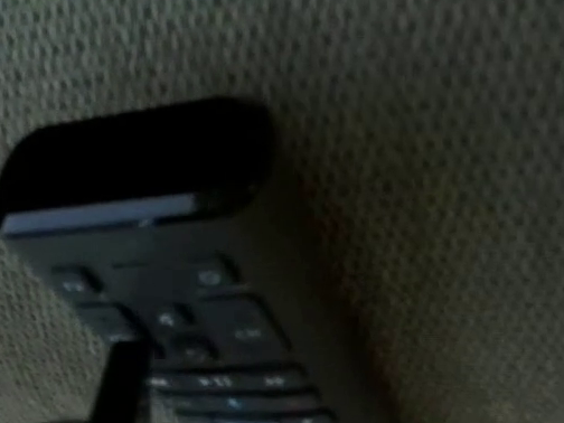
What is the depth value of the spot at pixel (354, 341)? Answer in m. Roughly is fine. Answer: The spot at pixel (354, 341) is at a depth of 0.18 meters.
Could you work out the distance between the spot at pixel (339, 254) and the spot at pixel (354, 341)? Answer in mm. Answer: The real-world distance between the spot at pixel (339, 254) and the spot at pixel (354, 341) is approximately 20 millimeters.
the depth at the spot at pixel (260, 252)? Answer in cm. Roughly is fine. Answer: Measured from the camera, the spot at pixel (260, 252) is 13 centimeters away.
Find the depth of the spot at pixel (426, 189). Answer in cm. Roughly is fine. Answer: The camera sees the spot at pixel (426, 189) at a depth of 16 centimeters.
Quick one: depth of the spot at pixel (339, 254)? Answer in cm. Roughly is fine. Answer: The range from the camera to the spot at pixel (339, 254) is 17 centimeters.
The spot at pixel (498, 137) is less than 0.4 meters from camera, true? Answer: yes
